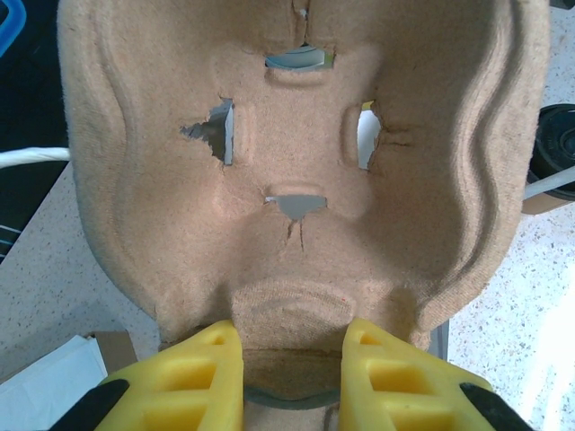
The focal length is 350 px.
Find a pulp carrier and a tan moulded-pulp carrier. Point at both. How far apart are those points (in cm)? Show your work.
Pulp carrier: at (296, 180), depth ≈ 11.3 cm
Tan moulded-pulp carrier: at (296, 135), depth ≈ 11.0 cm
Gap in the image plane ≈ 1.4 cm
Depth gap = 11.3 − 11.0 = 0.3 cm
Straight-line distance = √(gap in the image plane² + depth gap²) = √(1.4² + 0.3²) = 1.4 cm
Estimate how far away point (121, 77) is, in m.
0.077
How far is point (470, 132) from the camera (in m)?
0.076
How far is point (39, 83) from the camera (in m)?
0.430
